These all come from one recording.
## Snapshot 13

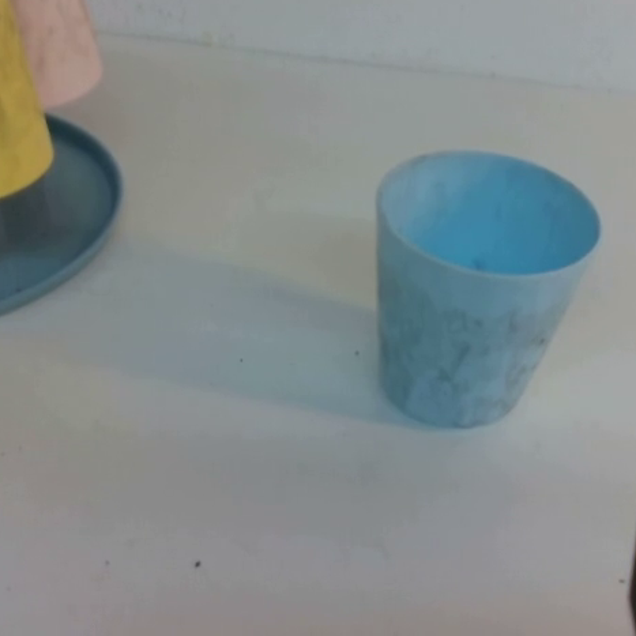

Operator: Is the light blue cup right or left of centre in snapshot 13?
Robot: Right
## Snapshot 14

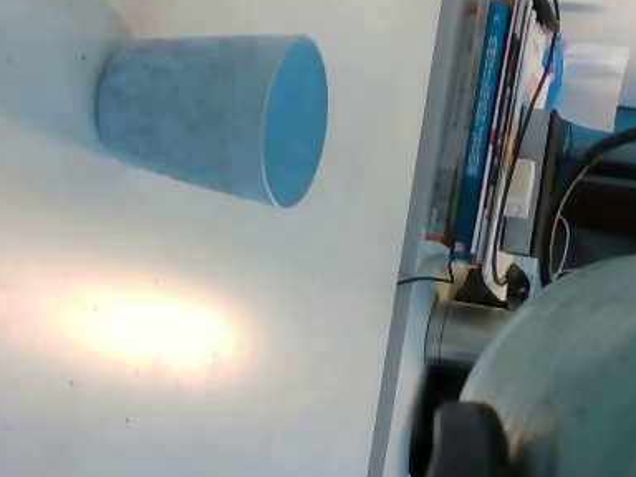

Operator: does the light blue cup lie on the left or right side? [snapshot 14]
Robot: Left
